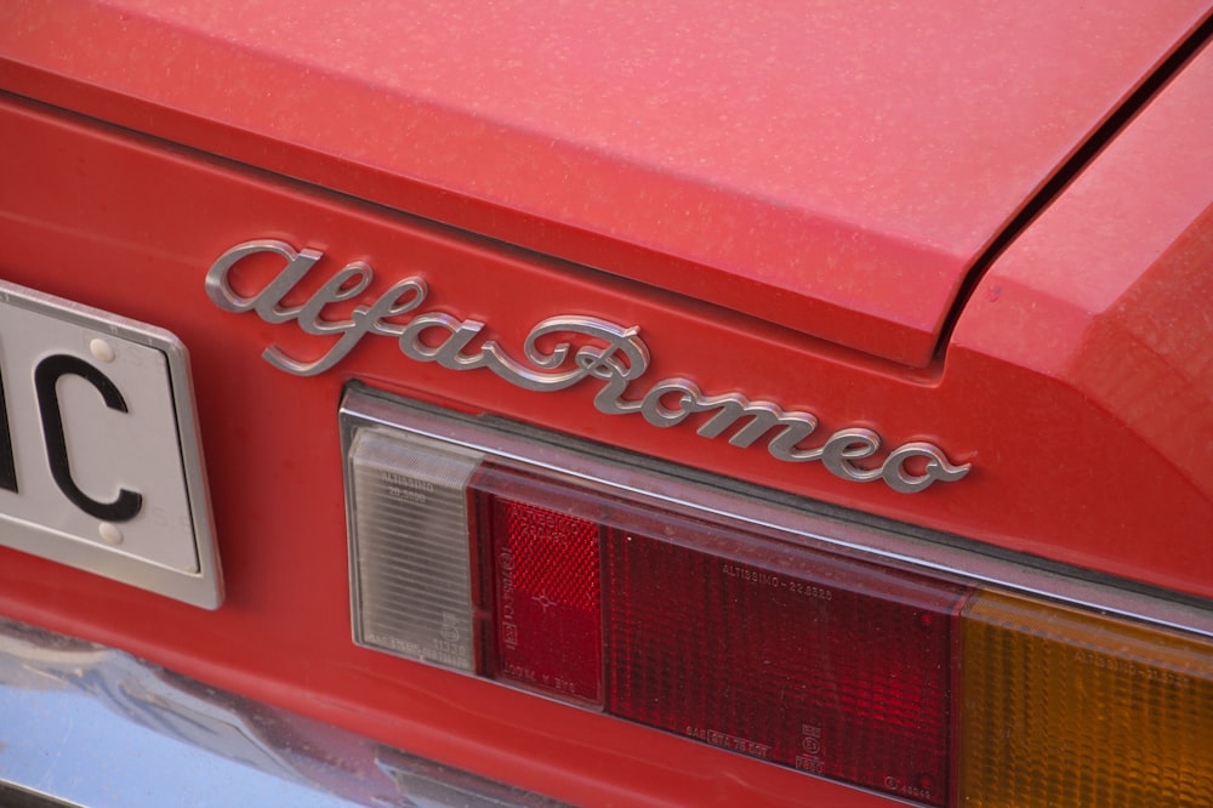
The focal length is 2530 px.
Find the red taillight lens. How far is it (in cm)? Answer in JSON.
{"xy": [718, 632], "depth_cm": 95.9}
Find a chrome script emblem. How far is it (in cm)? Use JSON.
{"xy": [552, 366], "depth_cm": 93.5}
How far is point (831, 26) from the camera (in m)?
0.987
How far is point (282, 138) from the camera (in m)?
0.941
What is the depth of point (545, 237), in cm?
91.9
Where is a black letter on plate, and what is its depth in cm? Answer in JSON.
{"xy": [60, 442], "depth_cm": 103.4}
